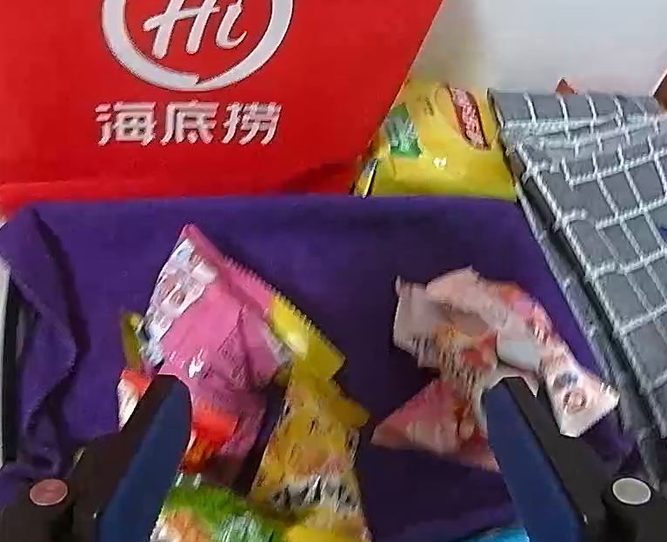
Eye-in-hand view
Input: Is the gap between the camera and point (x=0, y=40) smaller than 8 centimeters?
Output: no
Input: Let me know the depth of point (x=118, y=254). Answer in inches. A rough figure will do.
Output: approximately 12 inches
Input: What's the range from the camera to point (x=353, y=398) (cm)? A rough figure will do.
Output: approximately 29 centimeters
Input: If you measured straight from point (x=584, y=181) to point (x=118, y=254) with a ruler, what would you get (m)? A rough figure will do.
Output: approximately 0.36 meters
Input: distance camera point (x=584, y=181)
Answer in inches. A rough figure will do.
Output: approximately 16 inches
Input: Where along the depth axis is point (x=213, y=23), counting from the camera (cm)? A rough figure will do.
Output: approximately 21 centimeters
